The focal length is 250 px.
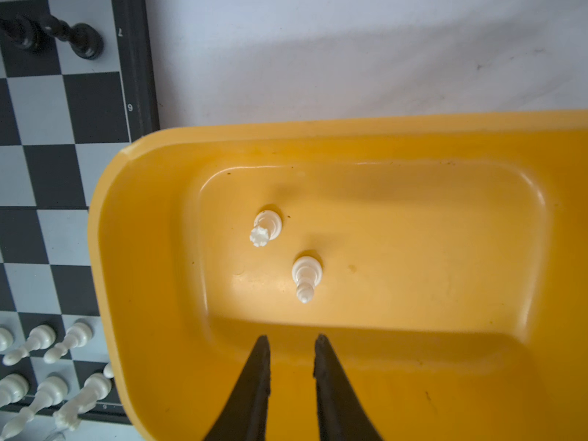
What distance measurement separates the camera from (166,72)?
0.15 meters

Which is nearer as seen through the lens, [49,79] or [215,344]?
[49,79]

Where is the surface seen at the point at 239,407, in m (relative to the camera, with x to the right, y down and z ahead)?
(-0.014, 0.044, 0.064)

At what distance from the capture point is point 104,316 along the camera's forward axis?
0.376 feet

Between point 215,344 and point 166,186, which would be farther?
point 215,344

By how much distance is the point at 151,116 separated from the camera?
0.14m

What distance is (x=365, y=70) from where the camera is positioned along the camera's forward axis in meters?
0.14

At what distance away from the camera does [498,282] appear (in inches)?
6.20

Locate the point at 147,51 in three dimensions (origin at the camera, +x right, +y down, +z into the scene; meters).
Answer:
(-0.079, -0.086, 0.129)

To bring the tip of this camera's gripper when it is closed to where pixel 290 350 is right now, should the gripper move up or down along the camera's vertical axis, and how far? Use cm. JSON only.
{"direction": "down", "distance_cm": 4.2}

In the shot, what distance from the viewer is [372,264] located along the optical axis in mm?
162

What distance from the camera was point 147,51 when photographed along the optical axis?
0.419ft

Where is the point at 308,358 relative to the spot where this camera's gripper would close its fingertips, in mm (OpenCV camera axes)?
(13, 46, 85)

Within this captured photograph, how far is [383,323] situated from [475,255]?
7.0 centimetres

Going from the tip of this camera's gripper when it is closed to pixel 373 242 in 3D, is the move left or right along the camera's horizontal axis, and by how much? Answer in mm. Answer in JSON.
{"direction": "right", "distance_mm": 53}

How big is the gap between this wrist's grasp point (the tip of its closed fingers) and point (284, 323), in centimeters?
8.6

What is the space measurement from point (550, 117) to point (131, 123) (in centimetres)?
18.4

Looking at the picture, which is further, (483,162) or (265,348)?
(483,162)

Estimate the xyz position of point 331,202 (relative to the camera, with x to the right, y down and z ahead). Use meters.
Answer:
(0.023, -0.011, 0.154)

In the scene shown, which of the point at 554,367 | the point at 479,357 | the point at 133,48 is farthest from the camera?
the point at 479,357

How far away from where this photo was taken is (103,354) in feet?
0.59

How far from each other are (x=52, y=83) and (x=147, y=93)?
0.06 m

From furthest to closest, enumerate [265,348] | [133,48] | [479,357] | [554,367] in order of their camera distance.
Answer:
[479,357], [554,367], [133,48], [265,348]

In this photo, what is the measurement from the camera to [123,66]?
129mm

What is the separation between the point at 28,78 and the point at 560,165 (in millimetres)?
291

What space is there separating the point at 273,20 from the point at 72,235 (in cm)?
17.6
